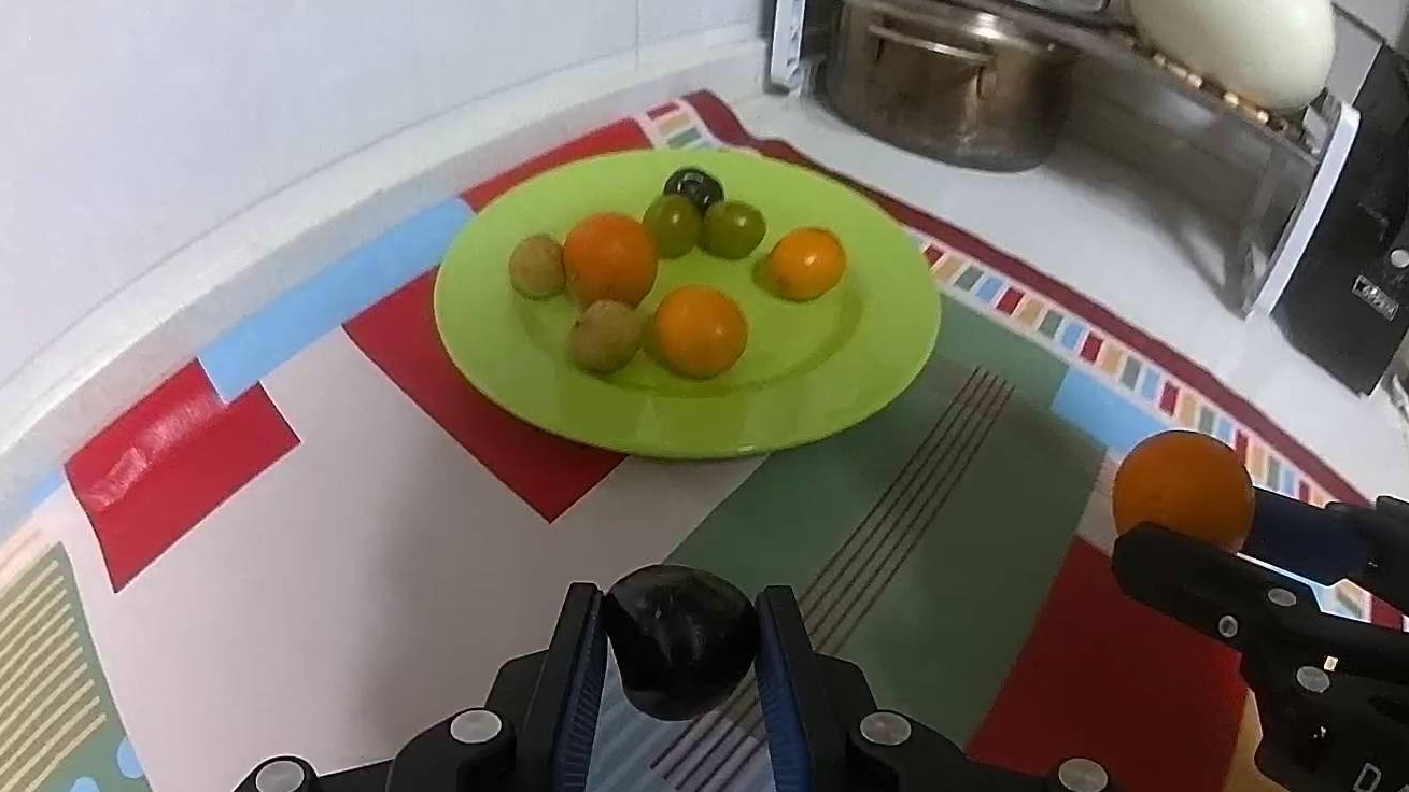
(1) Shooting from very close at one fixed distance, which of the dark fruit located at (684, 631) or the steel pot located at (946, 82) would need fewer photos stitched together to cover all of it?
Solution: The dark fruit
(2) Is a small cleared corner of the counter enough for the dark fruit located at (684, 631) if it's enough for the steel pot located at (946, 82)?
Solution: Yes
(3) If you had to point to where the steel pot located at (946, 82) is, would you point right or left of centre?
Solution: Right
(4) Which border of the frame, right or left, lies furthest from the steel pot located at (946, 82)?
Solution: Left
